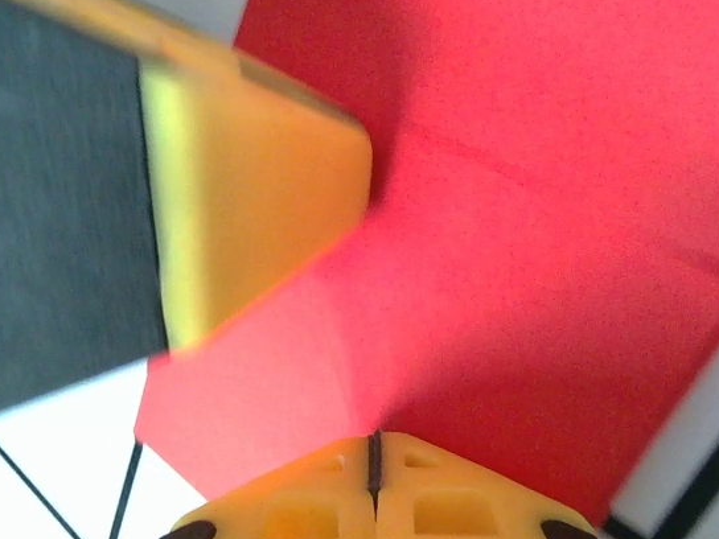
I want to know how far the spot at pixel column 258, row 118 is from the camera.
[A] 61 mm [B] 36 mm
[A]
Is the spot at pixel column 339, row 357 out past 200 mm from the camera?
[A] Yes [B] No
[B]
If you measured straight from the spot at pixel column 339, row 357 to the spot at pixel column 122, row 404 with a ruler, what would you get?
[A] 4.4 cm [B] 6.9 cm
[B]
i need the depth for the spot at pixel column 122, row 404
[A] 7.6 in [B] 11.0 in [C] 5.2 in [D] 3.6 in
[C]
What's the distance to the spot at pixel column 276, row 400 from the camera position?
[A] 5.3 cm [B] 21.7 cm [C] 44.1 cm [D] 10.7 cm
[D]
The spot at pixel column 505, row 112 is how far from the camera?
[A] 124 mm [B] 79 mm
[B]
